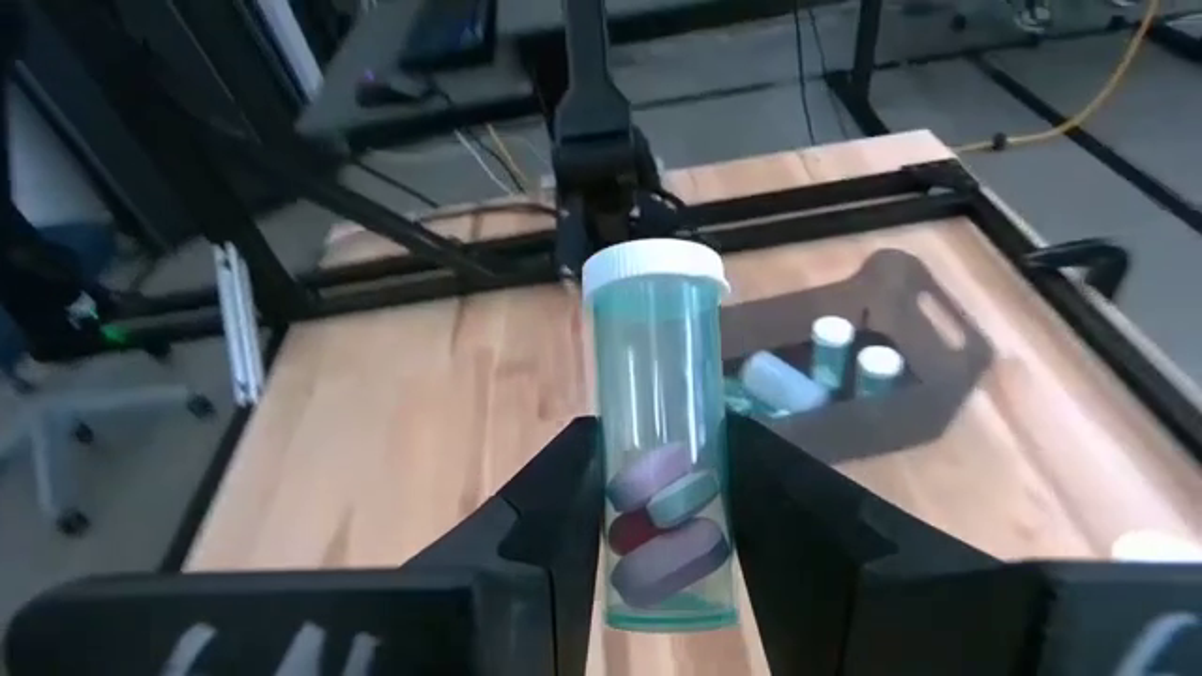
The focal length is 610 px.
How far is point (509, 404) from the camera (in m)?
0.52
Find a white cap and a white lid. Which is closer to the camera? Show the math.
White cap: at (832, 331), depth ~ 44.6 cm
White lid: at (645, 256), depth ~ 9.8 cm
Compare the depths: 9.8 < 44.6
Closer: white lid
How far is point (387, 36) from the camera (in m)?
1.03
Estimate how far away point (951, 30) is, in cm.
290.5
